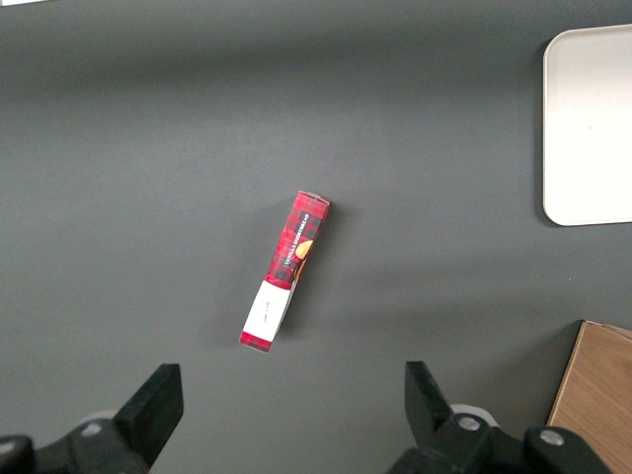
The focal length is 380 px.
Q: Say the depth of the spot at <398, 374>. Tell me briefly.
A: Looks like 23.3 inches.
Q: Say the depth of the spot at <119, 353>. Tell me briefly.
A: Looks like 23.0 inches.
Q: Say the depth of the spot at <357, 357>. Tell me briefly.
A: Looks like 22.6 inches.
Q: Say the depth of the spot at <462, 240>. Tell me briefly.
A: Looks like 21.6 inches.
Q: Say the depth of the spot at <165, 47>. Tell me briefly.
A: Looks like 20.8 inches.
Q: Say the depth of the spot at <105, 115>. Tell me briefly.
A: Looks like 21.4 inches.
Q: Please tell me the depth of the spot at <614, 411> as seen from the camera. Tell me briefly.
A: Estimated at 18.6 inches.
